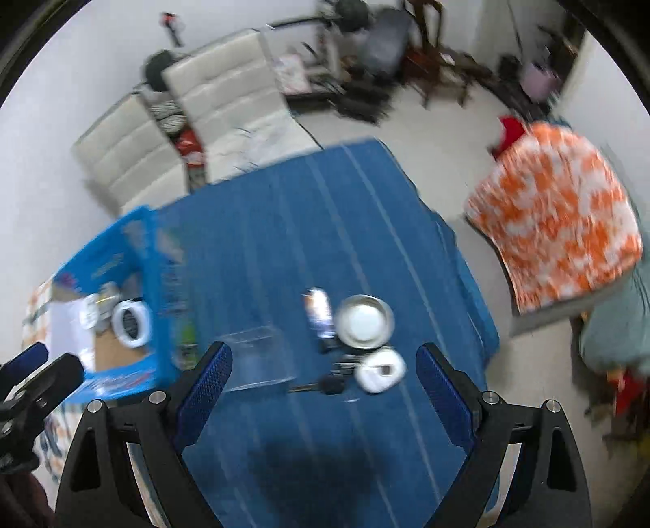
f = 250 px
What distance is the spot at (170, 335) from the camera at (cm)? Leave out the unit. 25.1
How far is the spot at (424, 200) from where the picture was taken (cm)? Leave out the unit. 118.5
what depth is the spot at (344, 96) at
Measure in cm. Leave out the unit. 130.6
what's the gap in depth from the spot at (402, 364) to the spot at (511, 194)
Measure in cm. Leave out the unit. 19.6
